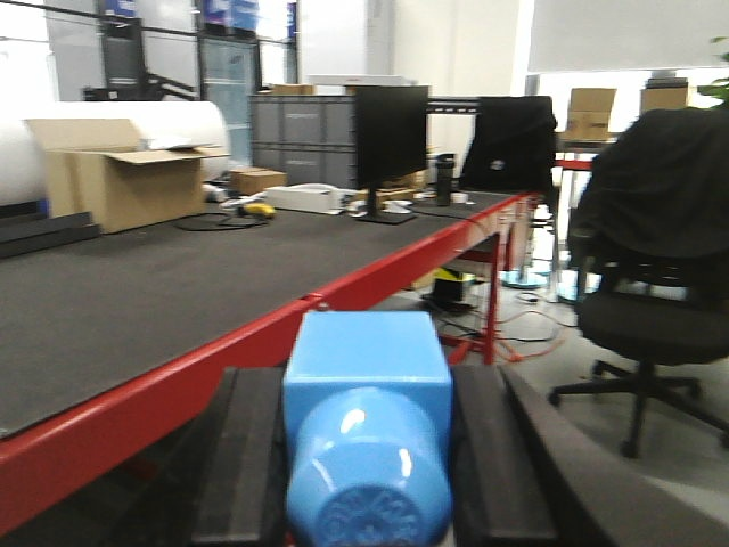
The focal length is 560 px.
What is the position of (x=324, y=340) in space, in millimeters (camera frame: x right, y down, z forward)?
(-8, 17, 113)

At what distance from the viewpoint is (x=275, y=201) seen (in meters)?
2.126

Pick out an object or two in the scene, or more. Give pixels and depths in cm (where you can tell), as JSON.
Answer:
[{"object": "light blue block", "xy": [367, 348], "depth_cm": 10.9}, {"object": "monitor", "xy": [387, 136]}]

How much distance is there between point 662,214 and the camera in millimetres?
2424

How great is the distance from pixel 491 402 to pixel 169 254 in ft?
4.502

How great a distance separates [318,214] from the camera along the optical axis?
6.647ft

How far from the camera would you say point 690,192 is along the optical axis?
2.349m

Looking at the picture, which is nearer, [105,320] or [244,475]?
[244,475]

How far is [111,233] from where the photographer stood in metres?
1.569

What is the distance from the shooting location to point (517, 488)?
0.082 metres

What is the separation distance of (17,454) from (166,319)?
38.3 cm

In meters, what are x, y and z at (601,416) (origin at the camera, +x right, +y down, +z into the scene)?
(1.209, 0.815, 2.843)

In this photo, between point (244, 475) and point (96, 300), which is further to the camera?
point (96, 300)

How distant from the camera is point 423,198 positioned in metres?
2.519

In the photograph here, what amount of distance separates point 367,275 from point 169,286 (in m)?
0.433

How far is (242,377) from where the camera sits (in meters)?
0.107

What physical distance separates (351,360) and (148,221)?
5.617 ft

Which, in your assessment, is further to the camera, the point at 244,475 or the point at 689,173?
the point at 689,173
